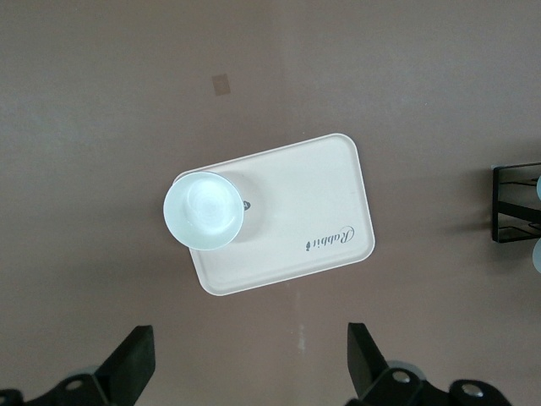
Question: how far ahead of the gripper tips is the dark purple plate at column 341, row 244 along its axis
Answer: dark purple plate not found

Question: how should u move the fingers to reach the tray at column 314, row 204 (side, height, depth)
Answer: right by 7.8 centimeters, then up by 3.3 centimeters, then forward by 38.6 centimeters

